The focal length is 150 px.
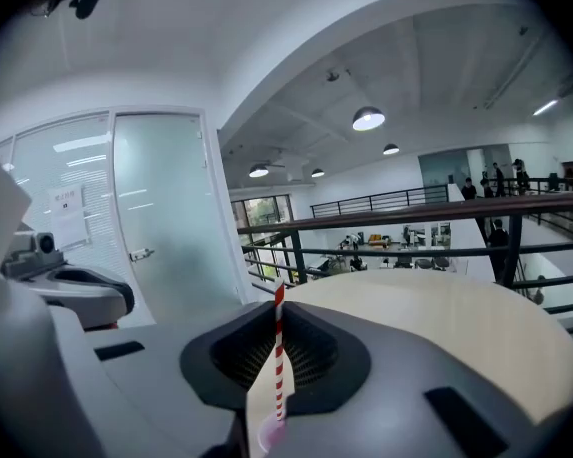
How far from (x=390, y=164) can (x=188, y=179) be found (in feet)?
22.06

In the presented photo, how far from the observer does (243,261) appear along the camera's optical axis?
1655 mm

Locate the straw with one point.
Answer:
(278,358)

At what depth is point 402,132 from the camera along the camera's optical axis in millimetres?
4201

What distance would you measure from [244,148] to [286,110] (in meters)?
1.93

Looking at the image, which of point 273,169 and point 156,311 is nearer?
point 156,311

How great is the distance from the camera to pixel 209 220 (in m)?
1.48

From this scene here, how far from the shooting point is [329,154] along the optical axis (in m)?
6.27

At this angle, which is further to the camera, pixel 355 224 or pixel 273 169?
pixel 273 169

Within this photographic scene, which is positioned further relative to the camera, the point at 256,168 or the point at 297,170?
the point at 297,170

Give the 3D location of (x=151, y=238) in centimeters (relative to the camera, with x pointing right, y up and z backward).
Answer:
(-119.9, -8.0, -107.8)

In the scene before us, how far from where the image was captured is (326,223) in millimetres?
1014

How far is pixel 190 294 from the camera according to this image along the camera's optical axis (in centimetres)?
129.4

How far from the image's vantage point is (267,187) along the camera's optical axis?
5.81m

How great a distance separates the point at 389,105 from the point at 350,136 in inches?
79.12

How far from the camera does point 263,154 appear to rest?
5.18 meters

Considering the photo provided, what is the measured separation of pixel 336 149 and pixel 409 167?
121.68 inches

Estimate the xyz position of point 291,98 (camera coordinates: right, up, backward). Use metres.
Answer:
(0.126, 3.004, -2.869)
